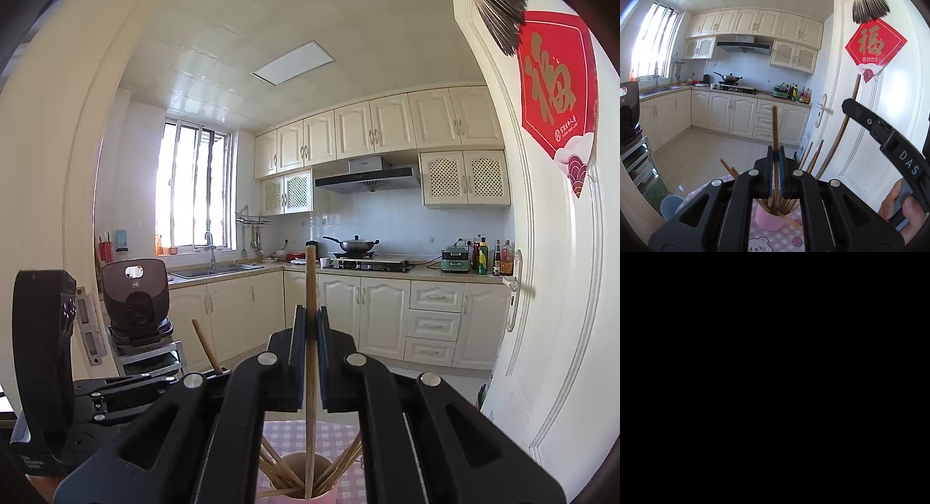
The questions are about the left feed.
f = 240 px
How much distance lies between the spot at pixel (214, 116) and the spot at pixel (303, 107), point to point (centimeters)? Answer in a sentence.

A straight line from the spot at pixel (214, 116) to the spot at pixel (303, 107) would be 92.7cm long.

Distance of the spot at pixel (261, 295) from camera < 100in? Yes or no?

Yes

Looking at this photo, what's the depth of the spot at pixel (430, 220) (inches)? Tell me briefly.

The spot at pixel (430, 220) sits 77.5in from the camera.

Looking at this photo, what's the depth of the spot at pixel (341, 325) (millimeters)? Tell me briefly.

The depth of the spot at pixel (341, 325) is 1975mm.

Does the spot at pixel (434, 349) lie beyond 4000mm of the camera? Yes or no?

No

